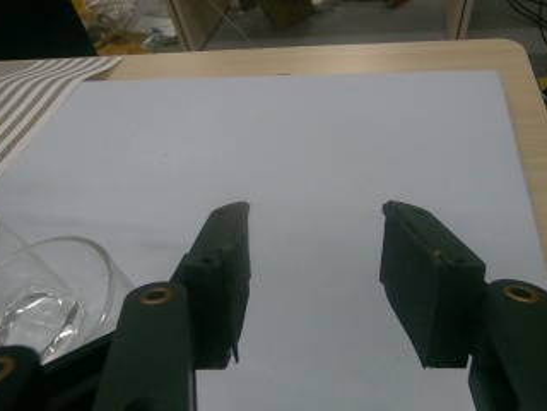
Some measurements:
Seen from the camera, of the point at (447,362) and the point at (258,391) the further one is the point at (258,391).
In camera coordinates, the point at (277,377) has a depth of eight inches.
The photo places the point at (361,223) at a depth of ten inches.
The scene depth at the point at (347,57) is seventeen inches.
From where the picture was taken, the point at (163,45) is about seventy-four inches away.
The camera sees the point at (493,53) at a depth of fifteen inches.
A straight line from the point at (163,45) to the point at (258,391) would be seventy-eight inches long.
